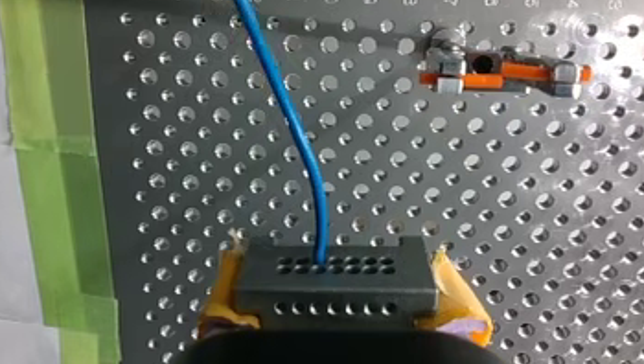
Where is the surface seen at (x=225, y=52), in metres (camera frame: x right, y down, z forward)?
(-0.052, -0.070, 0.301)

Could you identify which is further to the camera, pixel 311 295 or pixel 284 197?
pixel 284 197

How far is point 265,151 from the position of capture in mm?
314

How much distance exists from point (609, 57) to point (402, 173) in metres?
0.119

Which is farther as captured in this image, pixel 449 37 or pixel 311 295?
pixel 449 37

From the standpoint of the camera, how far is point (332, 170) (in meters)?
0.312

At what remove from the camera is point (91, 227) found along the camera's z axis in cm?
34.0

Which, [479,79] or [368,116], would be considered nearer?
[479,79]

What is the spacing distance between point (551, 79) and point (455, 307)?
0.060 m

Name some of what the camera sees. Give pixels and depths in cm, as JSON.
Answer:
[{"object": "small orange-and-metal clip", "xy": [499, 76], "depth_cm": 13.6}, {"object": "dark grey rectangular connector", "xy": [337, 282], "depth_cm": 11.2}]

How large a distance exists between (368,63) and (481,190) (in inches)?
3.67

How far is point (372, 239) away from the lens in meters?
0.323

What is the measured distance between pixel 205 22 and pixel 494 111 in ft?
0.529

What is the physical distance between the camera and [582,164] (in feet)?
0.985

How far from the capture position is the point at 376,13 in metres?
0.287

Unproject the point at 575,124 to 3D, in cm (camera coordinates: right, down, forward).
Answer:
(13.3, -3.0, 29.1)

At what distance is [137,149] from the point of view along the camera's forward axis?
1.057 ft

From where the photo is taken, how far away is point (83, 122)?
32.1cm
